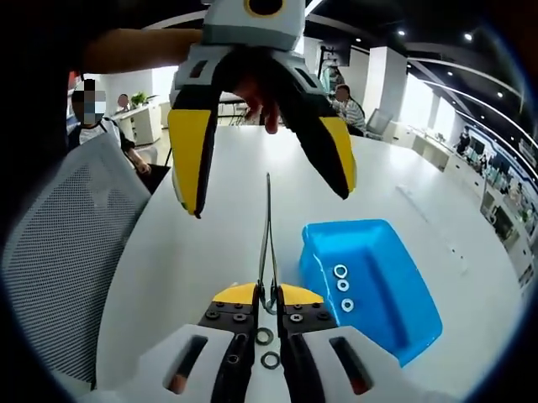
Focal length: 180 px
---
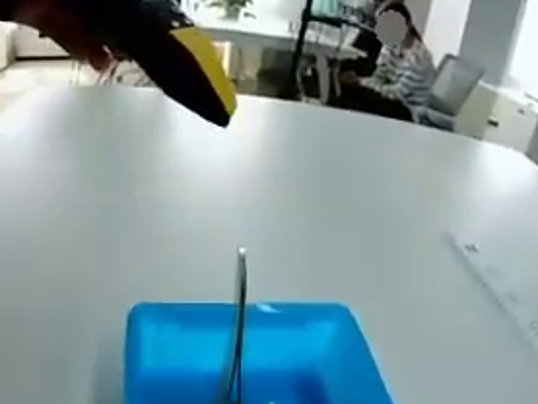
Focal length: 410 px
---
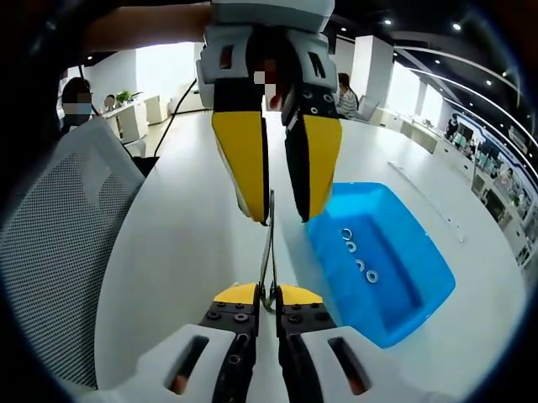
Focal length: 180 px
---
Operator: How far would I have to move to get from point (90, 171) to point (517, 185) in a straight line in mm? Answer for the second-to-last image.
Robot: 736
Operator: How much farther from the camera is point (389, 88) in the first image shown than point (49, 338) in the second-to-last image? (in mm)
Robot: 2428
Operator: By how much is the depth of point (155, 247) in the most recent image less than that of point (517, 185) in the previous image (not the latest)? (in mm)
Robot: 533
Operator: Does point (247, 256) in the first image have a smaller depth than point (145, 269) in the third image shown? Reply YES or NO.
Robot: NO
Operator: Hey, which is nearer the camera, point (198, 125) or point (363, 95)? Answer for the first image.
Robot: point (198, 125)
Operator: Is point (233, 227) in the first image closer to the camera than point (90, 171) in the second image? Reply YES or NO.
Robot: YES
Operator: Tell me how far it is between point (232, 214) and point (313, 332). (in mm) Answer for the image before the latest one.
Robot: 186
